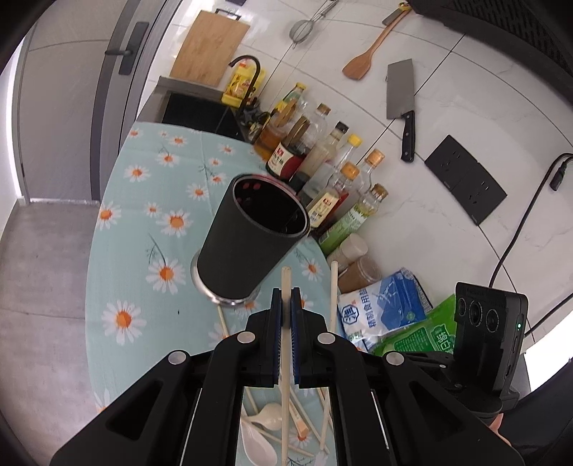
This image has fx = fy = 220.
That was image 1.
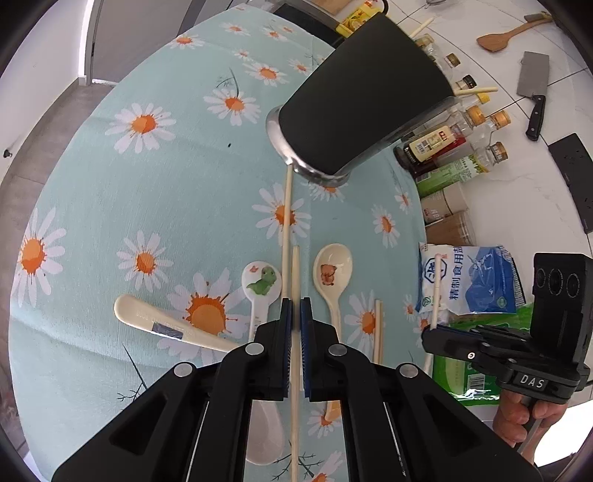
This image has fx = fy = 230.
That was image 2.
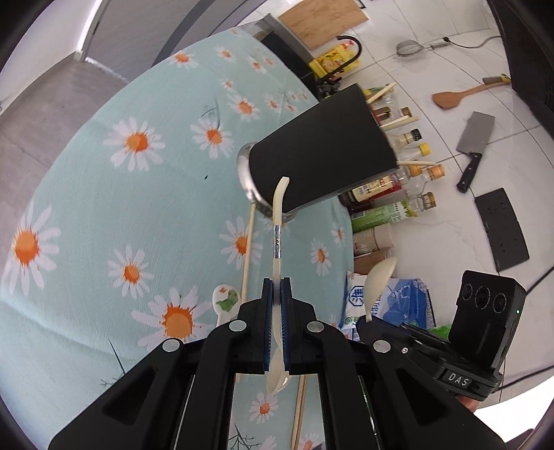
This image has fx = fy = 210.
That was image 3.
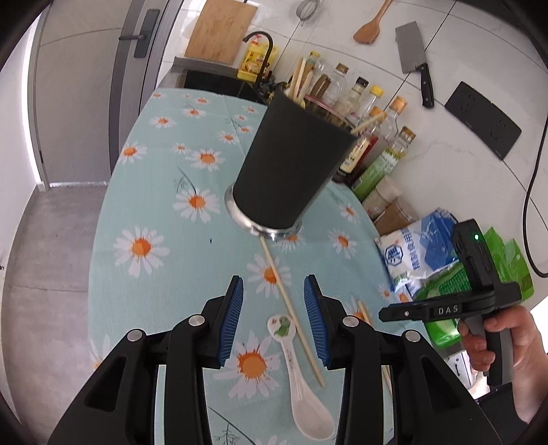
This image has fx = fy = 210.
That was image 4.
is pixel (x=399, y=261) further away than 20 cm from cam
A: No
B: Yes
B
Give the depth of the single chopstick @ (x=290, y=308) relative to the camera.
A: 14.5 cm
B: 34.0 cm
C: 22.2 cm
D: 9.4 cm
C
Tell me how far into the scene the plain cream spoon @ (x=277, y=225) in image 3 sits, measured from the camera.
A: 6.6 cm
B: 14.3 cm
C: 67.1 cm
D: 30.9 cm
B
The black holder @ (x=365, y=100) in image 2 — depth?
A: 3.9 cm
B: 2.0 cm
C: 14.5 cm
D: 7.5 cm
C
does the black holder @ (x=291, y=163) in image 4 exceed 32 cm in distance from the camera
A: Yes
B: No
B
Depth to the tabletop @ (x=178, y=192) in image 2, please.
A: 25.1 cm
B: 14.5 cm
B
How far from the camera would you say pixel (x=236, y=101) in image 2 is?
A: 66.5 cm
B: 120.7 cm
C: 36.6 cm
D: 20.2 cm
D
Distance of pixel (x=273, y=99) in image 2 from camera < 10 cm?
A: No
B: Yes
A
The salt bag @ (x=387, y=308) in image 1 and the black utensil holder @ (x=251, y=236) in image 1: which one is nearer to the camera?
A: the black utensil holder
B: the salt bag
A
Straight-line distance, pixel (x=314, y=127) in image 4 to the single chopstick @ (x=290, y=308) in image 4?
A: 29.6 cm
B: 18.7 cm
B
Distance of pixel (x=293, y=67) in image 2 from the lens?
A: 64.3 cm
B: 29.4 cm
B
